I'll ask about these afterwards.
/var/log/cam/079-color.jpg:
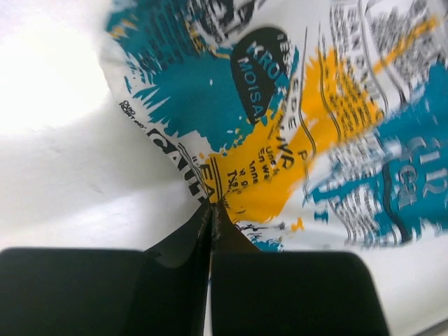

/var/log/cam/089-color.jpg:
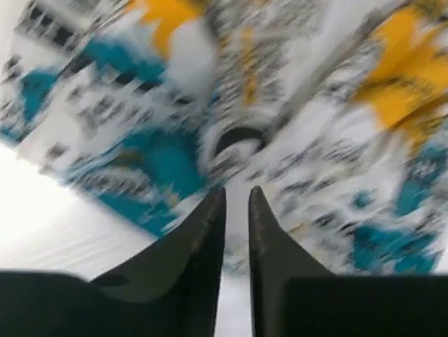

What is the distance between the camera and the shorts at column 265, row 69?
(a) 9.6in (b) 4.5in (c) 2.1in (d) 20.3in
a
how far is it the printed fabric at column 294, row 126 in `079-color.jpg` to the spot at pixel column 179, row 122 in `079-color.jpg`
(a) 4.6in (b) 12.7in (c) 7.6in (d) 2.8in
d
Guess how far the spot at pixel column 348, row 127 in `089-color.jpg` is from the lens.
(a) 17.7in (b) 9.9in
b
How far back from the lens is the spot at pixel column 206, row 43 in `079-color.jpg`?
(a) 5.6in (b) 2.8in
a
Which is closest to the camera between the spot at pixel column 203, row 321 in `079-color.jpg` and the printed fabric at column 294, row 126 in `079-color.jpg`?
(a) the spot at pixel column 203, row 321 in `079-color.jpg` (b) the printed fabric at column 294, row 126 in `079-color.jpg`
a
